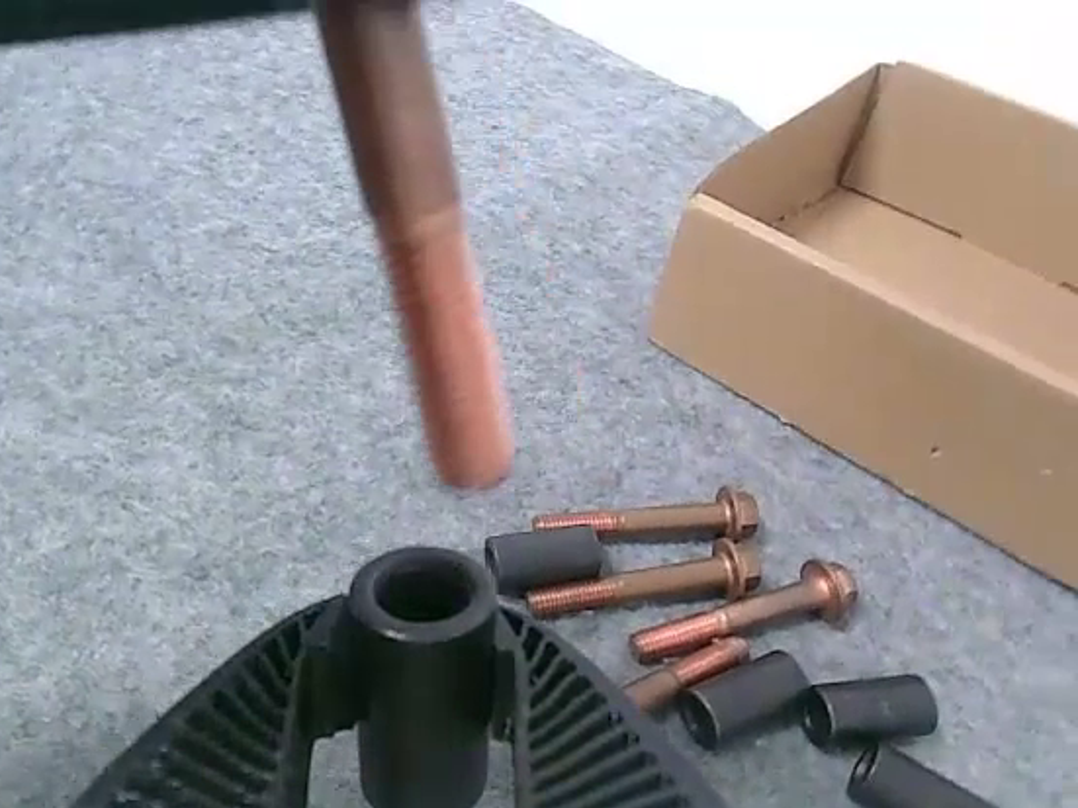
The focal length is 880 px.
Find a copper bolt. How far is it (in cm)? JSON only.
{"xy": [824, 591], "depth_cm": 27.7}
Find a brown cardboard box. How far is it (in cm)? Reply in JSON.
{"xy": [885, 298], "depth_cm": 28.8}
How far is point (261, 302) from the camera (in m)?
0.36
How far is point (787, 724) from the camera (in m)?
0.26
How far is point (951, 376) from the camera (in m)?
0.29
